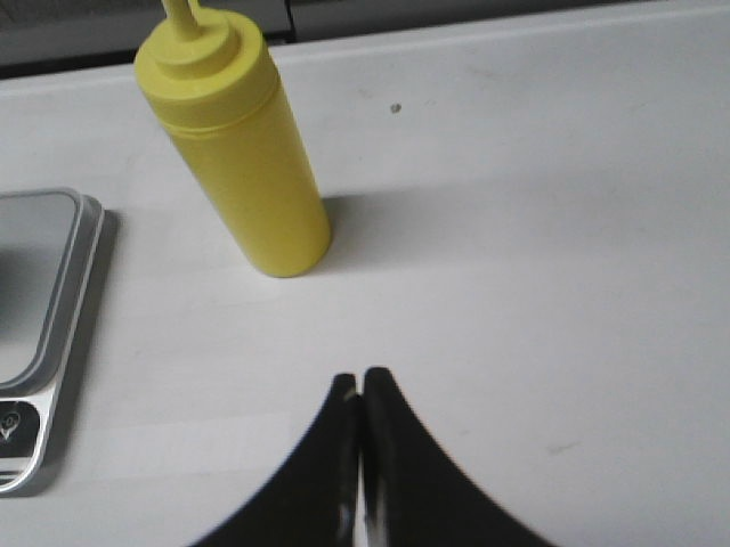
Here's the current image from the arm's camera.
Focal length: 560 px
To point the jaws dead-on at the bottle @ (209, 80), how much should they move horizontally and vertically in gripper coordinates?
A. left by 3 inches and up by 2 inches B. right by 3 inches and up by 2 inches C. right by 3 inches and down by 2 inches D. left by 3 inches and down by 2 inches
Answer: A.
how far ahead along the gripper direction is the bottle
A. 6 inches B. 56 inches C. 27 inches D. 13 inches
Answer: A.
